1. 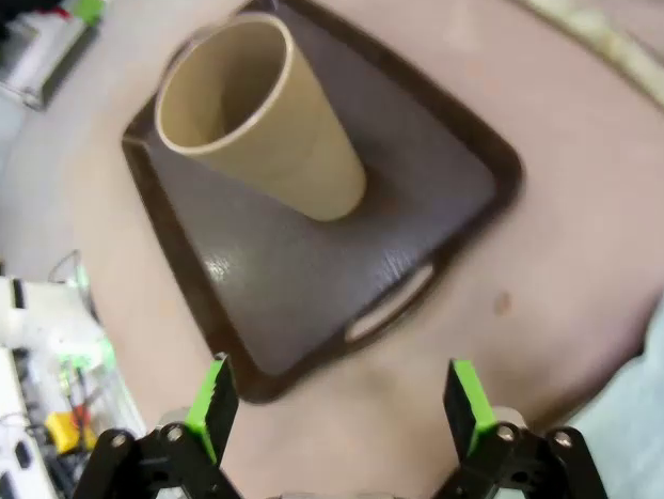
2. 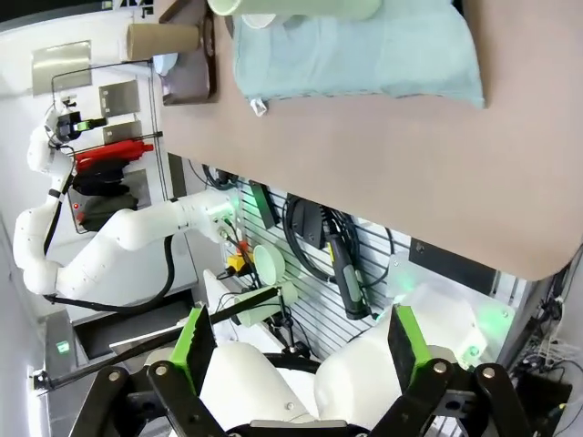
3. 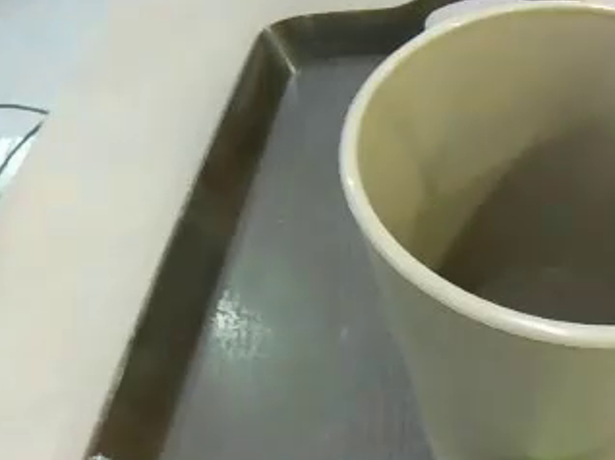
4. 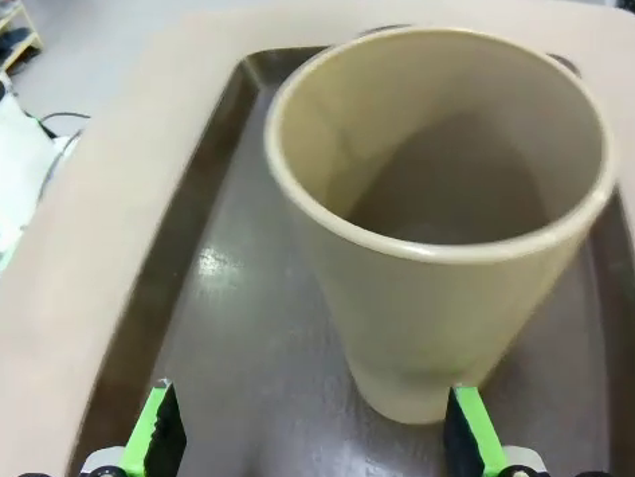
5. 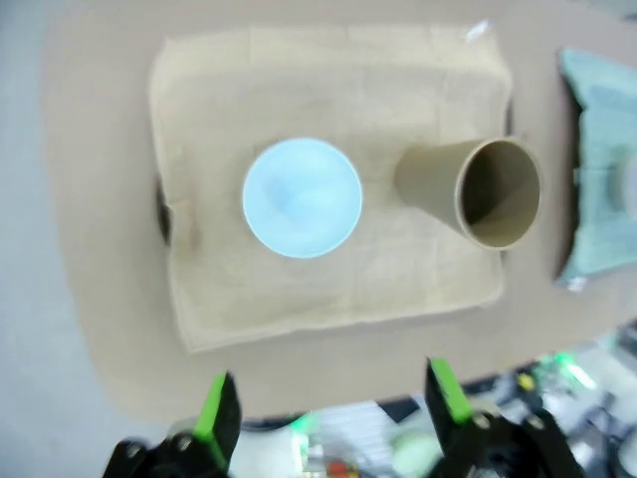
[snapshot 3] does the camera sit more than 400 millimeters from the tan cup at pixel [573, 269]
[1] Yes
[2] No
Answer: 2
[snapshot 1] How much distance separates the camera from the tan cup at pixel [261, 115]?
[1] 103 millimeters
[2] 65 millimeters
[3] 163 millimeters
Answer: 3
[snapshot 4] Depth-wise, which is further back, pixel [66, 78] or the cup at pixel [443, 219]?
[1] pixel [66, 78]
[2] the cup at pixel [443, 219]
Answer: 1
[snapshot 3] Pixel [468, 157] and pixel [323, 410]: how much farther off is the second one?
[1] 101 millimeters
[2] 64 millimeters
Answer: 1
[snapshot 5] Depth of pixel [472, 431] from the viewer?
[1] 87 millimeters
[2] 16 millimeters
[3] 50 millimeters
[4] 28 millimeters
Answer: 1
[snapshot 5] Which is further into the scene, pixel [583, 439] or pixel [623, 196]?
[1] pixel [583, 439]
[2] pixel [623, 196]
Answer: 1
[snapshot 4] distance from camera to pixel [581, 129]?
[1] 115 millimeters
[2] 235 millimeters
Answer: 1
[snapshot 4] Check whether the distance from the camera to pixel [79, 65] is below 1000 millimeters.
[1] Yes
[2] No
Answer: 2
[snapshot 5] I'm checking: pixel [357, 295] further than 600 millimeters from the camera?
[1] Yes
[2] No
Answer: 2
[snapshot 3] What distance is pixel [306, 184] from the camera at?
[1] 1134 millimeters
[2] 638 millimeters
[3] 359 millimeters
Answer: 3
